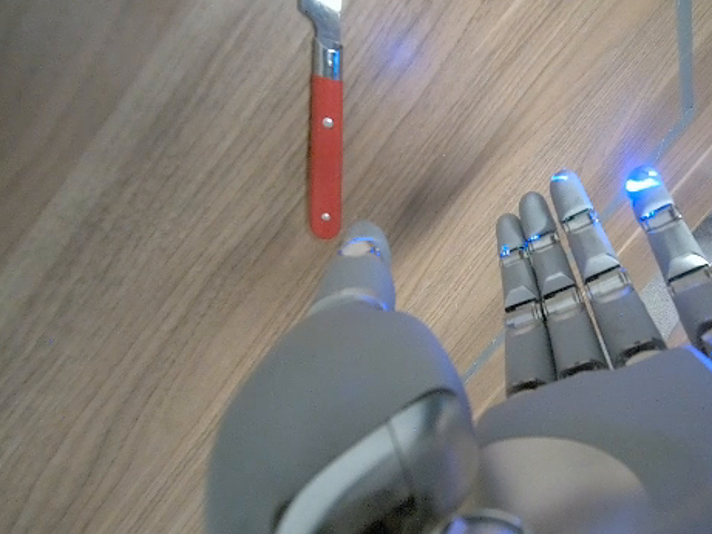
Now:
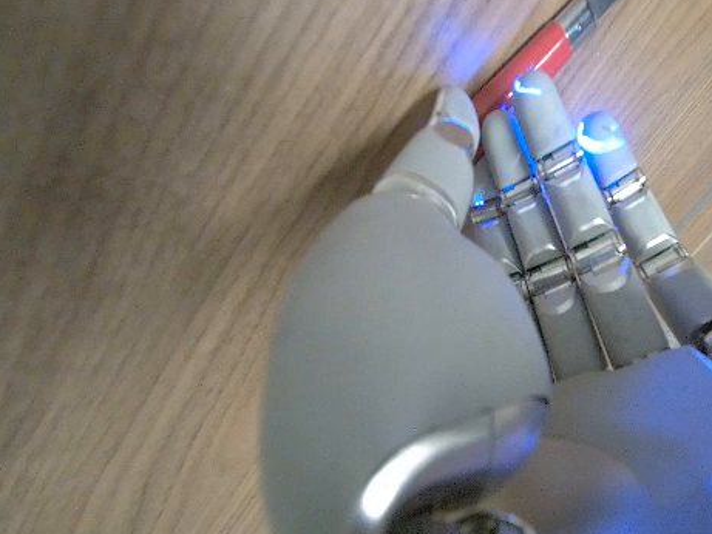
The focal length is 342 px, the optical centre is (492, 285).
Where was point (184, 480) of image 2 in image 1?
[139, 426]
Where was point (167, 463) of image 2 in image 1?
[129, 409]
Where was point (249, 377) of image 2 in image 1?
[194, 350]
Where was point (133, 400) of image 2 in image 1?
[116, 357]
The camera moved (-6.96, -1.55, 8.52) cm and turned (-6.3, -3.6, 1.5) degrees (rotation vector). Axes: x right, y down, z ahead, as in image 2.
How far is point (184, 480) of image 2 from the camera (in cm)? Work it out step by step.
Match in image 1: (139, 426)
Lens distortion: small, but non-square pixels can throw off triangulation
Depth ≈ 14.7 cm
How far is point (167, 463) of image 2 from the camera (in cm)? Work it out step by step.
Match in image 1: (129, 409)
Lens distortion: small, but non-square pixels can throw off triangulation
Depth ≈ 13.7 cm
